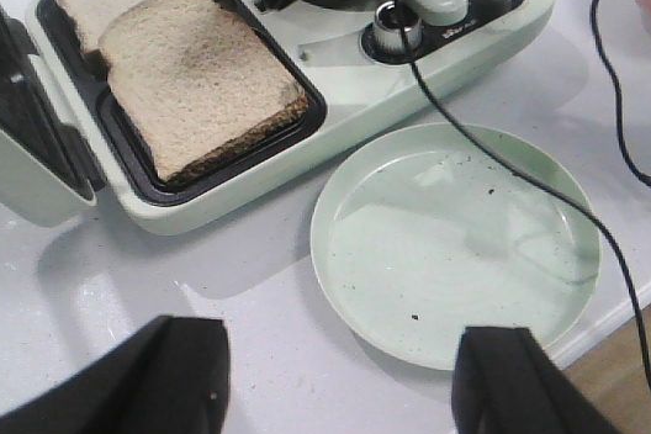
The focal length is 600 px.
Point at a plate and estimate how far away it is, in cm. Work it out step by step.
Pixel: (434, 244)
Edge pixels: (330, 181), (560, 336)
Size in pixels = sqrt((560 - 330)^2 + (336 - 181)^2) = 277 px
Real size ≈ 18.0 cm
Distance = focal length * real size / size in pixels = 600 * 18.0 / 277 = 39.0 cm
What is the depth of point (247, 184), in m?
0.387
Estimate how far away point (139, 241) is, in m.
0.431
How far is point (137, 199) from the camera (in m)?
0.375
